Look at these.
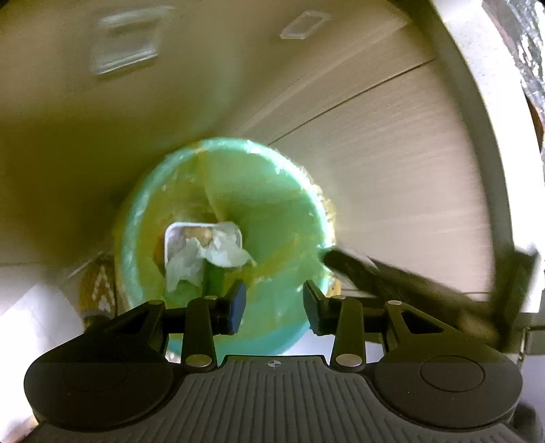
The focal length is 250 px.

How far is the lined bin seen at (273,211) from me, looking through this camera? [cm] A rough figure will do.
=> About 47 centimetres
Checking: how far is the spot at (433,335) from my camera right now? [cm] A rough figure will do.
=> About 6 centimetres
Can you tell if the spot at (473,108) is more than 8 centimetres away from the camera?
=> Yes
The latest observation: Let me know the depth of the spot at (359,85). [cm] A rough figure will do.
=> About 28 centimetres
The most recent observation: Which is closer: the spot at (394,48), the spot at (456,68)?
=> The spot at (456,68)
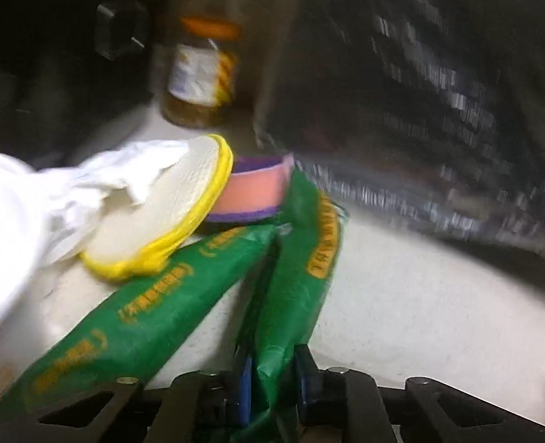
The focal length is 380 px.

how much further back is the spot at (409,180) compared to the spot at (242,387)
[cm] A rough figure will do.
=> About 19 centimetres
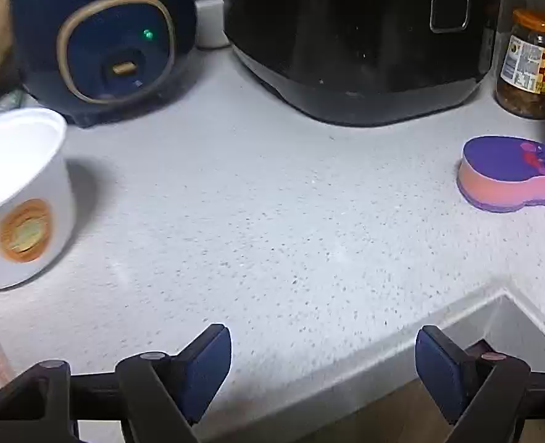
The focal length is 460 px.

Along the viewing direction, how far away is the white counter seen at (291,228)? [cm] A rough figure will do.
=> About 33 centimetres
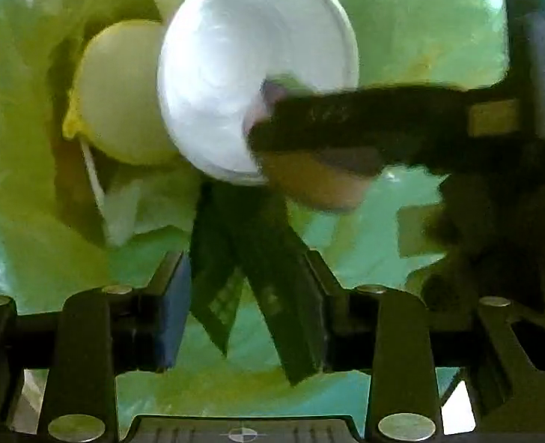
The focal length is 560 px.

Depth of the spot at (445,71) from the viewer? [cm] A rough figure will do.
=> About 33 centimetres
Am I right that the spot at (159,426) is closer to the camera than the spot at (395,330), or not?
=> Yes
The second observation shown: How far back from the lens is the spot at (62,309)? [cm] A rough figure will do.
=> About 19 centimetres
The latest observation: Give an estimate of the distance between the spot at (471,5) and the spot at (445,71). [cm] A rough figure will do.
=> About 5 centimetres
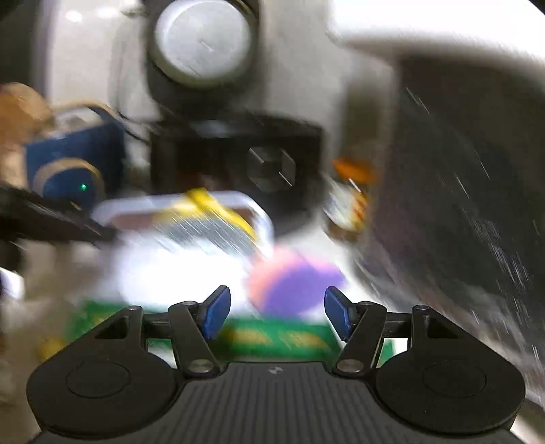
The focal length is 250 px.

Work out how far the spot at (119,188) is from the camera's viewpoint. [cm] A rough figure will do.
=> About 36 centimetres
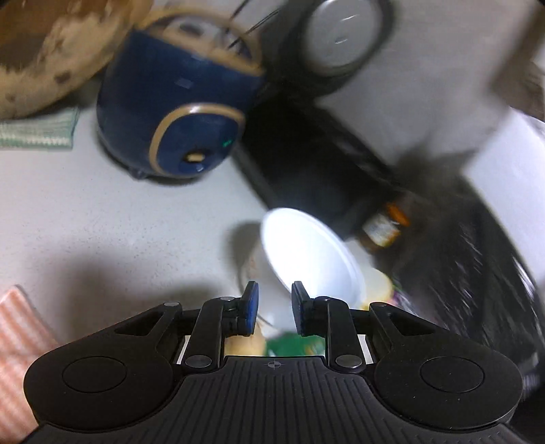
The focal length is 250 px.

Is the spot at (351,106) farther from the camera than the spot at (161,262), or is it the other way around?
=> The spot at (351,106)
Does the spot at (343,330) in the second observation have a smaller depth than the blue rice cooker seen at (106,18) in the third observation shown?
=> Yes
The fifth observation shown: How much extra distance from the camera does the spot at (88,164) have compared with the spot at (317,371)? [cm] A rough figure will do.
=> About 23 centimetres
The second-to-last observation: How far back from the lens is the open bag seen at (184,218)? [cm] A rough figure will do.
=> About 22 centimetres
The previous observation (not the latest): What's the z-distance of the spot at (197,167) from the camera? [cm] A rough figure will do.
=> About 27 centimetres
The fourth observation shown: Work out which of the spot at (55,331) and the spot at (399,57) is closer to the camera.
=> The spot at (55,331)
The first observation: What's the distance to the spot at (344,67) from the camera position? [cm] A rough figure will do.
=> About 26 centimetres
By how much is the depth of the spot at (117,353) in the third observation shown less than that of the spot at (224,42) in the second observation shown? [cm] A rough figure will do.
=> 8 centimetres
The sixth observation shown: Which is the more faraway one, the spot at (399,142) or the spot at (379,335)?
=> The spot at (399,142)
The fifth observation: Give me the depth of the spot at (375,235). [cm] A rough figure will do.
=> About 26 centimetres
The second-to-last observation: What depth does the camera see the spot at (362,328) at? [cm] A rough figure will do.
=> About 8 centimetres
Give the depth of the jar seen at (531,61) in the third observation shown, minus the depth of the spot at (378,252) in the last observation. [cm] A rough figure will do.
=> -14 centimetres
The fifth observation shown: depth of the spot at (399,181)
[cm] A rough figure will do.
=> About 21 centimetres
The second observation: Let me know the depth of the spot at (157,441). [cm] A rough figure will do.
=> About 6 centimetres
